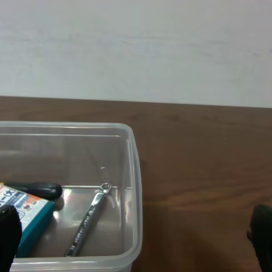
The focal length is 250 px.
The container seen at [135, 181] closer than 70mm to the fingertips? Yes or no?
no
